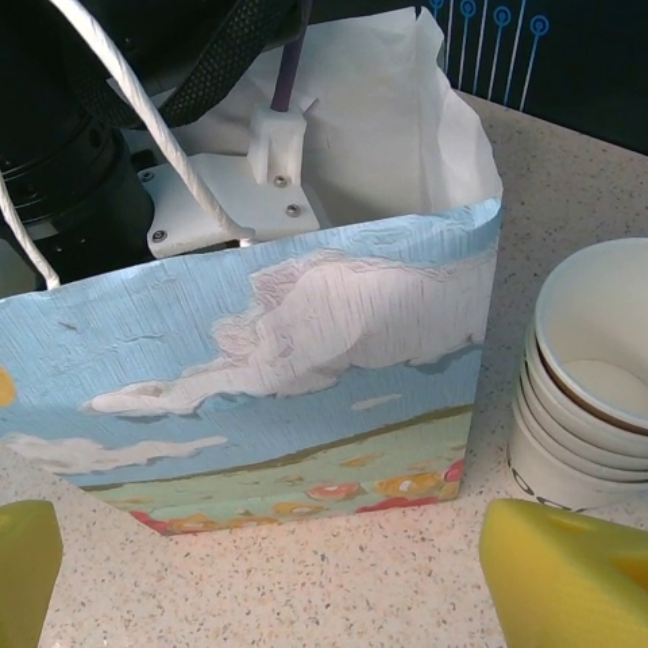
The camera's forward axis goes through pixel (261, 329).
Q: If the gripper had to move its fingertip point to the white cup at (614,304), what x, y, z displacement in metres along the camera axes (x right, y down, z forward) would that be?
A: (0.167, -0.047, 0.156)
